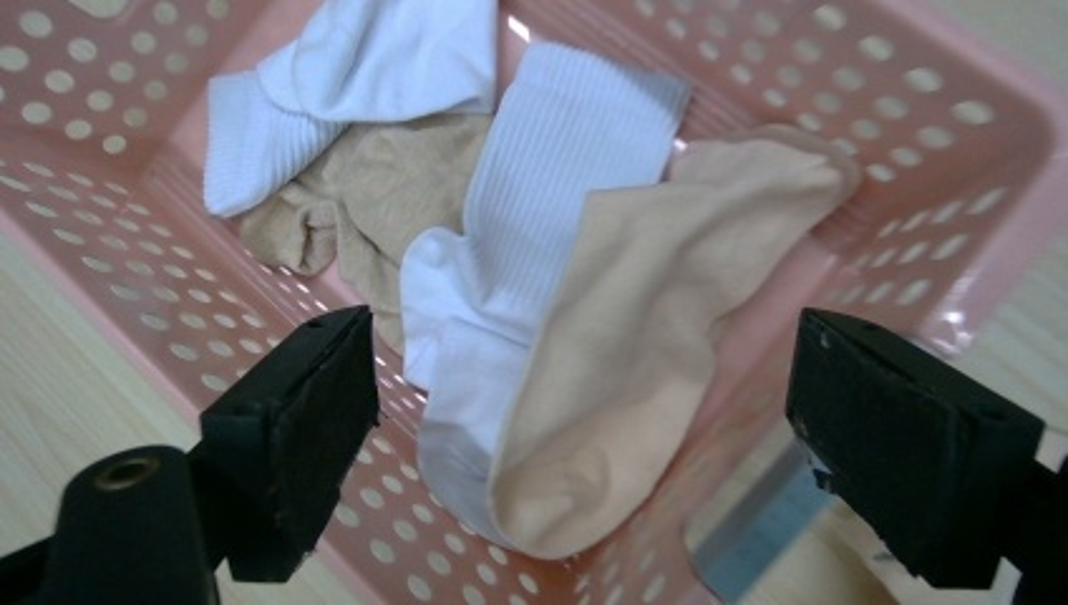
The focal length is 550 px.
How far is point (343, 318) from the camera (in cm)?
8.8
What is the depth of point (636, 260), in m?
0.17
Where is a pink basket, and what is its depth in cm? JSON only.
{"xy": [862, 69], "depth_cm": 15.8}
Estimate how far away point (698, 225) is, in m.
0.17
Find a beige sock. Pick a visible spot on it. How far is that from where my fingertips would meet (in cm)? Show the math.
Where the fingertips would meet: pixel (576, 334), depth ≈ 11.2 cm
Beige sock: pixel (688, 238), depth ≈ 17.4 cm
Forward = object depth − fingertip depth = 17.4 − 11.2 = 6.2 cm
Right of the fingertips ≈ 4.1 cm
Down from the fingertips ≈ -2.7 cm
Straight-line distance = √(forward² + right² + down²) = √(6.2² + 4.1² + (-2.7)²) = 7.9 cm
